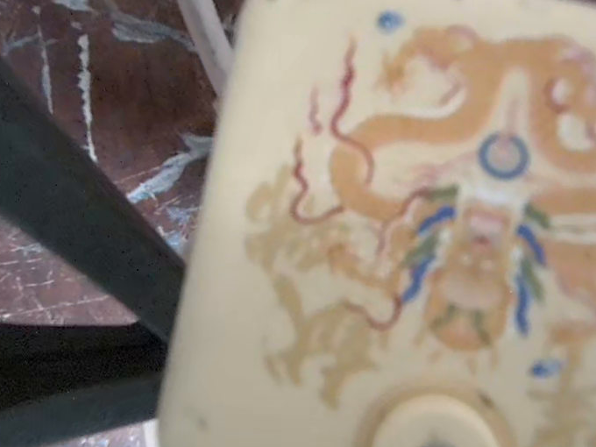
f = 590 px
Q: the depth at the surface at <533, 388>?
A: 5.5 cm.
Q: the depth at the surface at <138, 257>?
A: 8.8 cm.
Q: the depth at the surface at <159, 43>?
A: 14.6 cm.
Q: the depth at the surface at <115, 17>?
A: 14.6 cm.
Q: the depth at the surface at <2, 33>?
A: 15.0 cm.
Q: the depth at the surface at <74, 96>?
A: 15.0 cm.
